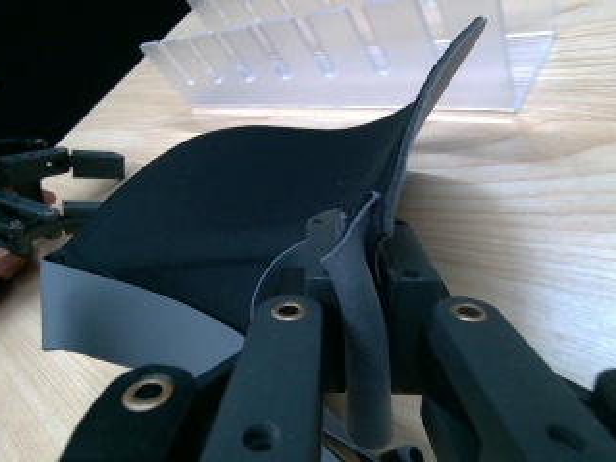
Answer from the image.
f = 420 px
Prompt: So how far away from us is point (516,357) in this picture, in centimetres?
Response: Roughly 6.2 centimetres.

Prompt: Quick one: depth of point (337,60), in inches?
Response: Roughly 9.4 inches.

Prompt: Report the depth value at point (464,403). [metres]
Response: Roughly 0.060 metres.

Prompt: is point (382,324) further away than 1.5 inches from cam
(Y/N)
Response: Y.

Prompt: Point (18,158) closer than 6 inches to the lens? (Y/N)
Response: N.

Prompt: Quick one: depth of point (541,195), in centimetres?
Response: Roughly 17.1 centimetres.

